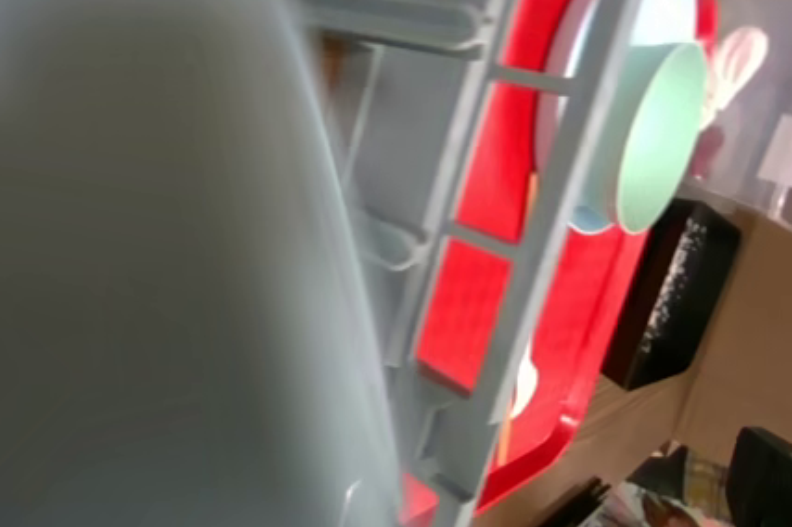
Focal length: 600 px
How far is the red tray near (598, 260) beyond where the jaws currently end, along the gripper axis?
about 35.8 centimetres
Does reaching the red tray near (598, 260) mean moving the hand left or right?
right
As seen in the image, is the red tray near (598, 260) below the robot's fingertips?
no
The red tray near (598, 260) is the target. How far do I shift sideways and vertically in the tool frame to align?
right 12.6 centimetres and down 15.2 centimetres
